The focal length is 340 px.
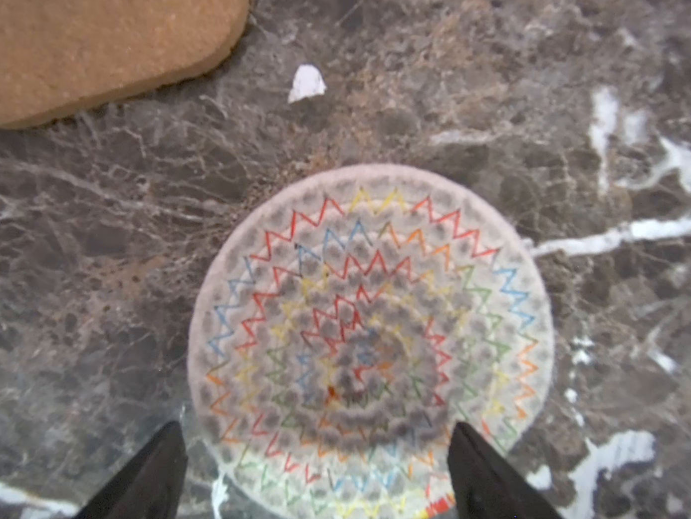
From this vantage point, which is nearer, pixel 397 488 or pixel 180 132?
pixel 180 132

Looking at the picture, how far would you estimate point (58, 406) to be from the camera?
9.8 centimetres

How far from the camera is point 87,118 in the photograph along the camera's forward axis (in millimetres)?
85

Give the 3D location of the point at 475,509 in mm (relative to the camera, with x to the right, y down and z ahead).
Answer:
(31, 57, 87)

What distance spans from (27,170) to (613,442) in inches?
7.75

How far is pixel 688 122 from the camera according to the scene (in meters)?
0.10

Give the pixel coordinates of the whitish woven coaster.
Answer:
(370,345)

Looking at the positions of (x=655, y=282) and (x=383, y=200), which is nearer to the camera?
(x=383, y=200)

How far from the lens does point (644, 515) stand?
0.416 ft

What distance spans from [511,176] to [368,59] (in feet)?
0.17

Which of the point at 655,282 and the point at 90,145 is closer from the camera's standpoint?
the point at 90,145

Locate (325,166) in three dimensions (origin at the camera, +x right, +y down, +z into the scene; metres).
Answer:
(-0.006, -0.025, 0.095)

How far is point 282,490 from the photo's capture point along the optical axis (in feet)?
0.35

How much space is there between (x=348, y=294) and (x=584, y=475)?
100mm

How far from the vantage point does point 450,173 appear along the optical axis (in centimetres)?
9.9

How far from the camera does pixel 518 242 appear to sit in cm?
9.9

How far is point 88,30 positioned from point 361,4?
0.228 ft

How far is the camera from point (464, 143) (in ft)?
0.32
